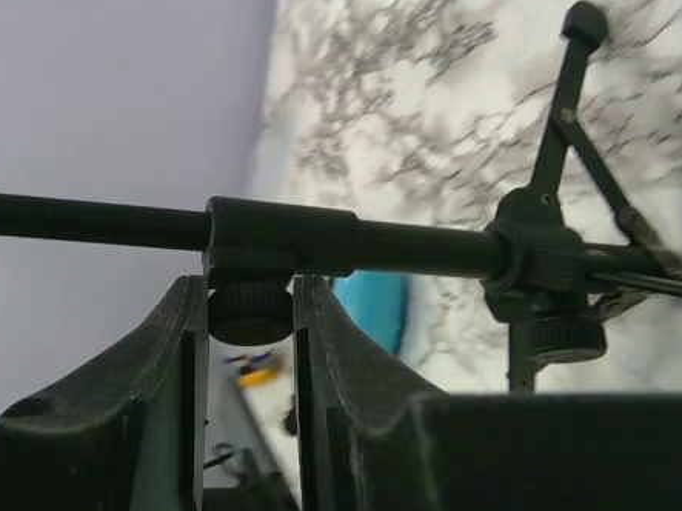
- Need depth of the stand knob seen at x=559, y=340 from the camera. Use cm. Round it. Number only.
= 17
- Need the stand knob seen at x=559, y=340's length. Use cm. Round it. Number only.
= 2
